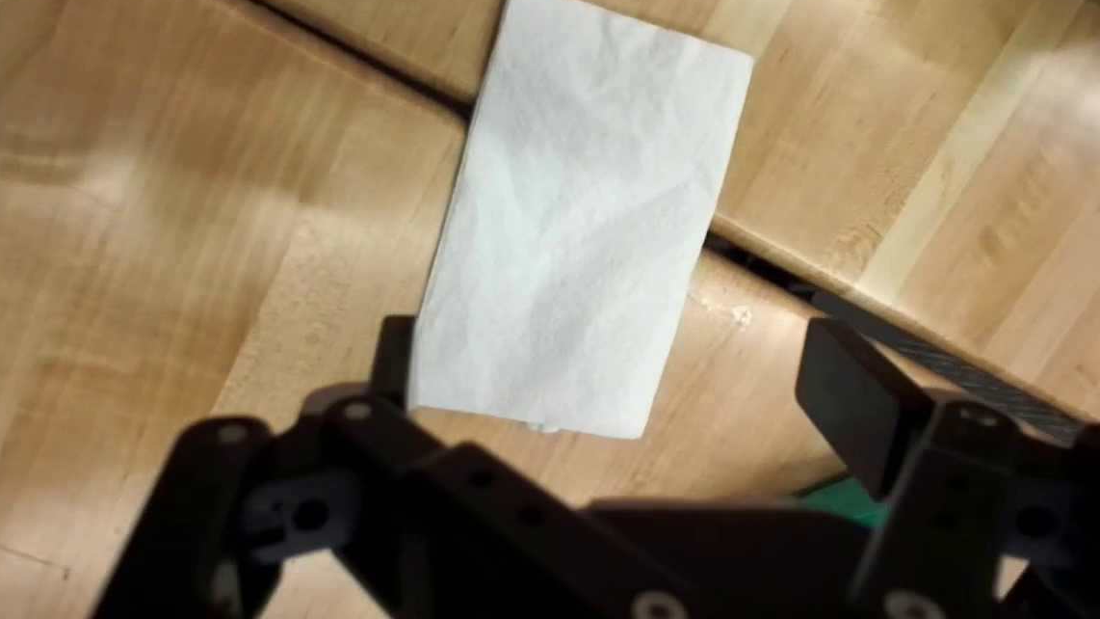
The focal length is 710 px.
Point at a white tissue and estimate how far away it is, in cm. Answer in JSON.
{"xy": [605, 121], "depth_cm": 23.4}
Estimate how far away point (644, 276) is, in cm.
25.9
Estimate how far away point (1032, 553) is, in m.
0.115
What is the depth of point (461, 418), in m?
0.267
